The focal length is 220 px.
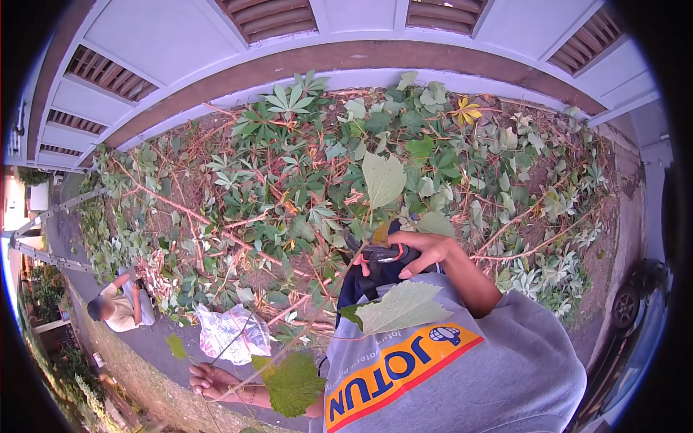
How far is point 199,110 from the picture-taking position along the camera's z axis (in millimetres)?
1298

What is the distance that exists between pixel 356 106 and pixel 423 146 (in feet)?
1.663

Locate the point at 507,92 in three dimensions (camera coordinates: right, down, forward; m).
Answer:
(1.209, -0.913, 1.068)

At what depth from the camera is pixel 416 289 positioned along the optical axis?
21.3 centimetres

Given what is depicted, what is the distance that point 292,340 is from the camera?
1.420 meters

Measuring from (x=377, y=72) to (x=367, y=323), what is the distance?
4.342ft

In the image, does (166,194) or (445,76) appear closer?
(445,76)

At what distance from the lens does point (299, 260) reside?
1.403m

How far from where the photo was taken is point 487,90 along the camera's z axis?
44.42 inches

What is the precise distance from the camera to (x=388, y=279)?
0.370m

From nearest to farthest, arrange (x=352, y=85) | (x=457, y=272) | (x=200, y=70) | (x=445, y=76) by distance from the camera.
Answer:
(x=457, y=272)
(x=200, y=70)
(x=445, y=76)
(x=352, y=85)

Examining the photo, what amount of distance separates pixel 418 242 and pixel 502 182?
125.2 centimetres

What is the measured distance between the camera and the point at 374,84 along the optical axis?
1.241m

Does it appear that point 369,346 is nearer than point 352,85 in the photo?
Yes

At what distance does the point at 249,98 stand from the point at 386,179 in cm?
141.9

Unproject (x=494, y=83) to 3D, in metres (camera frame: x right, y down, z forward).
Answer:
(1.047, -0.915, 1.030)

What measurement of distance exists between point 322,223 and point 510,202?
123.4 cm

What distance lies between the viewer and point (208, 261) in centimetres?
145.4

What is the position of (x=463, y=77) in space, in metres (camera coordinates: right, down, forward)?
(0.793, -0.906, 1.060)

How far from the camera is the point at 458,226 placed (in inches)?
52.59

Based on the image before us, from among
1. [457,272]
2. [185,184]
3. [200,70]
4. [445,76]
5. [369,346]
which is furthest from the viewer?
[185,184]

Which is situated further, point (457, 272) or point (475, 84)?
point (475, 84)

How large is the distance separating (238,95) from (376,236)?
1.487 meters
